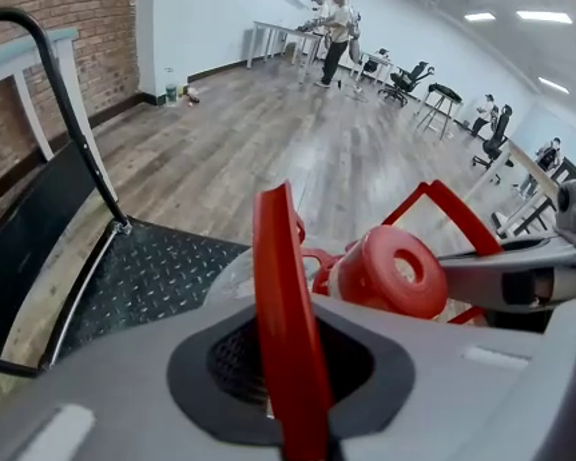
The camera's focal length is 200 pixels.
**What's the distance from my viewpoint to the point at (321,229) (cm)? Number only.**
99.2

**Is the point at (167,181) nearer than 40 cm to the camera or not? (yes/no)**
No.

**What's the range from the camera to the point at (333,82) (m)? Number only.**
3.071

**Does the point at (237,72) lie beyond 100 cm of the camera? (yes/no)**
Yes.

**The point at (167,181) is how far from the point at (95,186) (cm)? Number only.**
56.5

